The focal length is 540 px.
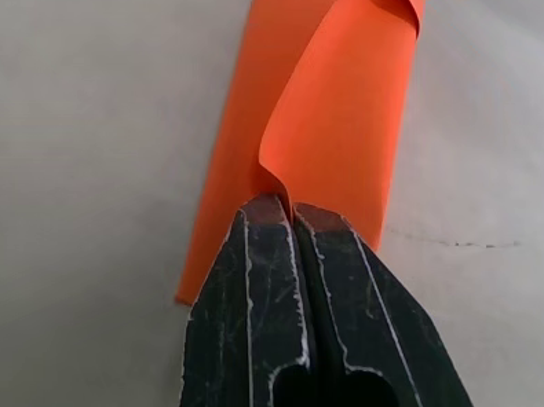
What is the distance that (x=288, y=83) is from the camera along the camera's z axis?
118 mm

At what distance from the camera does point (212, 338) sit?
64mm

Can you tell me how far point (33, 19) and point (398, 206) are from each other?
0.282 ft

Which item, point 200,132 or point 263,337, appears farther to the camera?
point 200,132

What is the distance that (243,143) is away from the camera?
0.109m

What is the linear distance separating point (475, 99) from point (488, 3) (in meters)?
0.049

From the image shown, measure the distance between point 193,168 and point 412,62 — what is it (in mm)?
76

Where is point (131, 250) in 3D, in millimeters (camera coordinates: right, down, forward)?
(-24, 8, 91)

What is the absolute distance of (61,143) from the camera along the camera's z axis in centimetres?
9.1

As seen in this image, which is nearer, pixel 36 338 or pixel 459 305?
pixel 36 338

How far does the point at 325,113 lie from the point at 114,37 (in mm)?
48

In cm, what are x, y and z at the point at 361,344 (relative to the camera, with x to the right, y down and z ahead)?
(1.0, 1.6, 6.4)

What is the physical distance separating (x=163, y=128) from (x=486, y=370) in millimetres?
85

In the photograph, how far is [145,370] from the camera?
8.5 cm

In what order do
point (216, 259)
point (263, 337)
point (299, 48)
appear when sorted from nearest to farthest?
point (263, 337) < point (216, 259) < point (299, 48)

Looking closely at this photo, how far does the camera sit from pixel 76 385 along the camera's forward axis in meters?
0.080

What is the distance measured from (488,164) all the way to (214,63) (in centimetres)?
8.0

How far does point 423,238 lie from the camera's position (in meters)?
0.125

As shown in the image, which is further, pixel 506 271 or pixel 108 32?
pixel 506 271

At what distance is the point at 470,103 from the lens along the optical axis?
153mm

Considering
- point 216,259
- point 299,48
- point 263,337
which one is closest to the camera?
point 263,337

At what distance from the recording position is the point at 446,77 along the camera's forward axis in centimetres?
15.2

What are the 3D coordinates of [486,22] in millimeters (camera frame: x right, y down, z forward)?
(71, -60, 175)
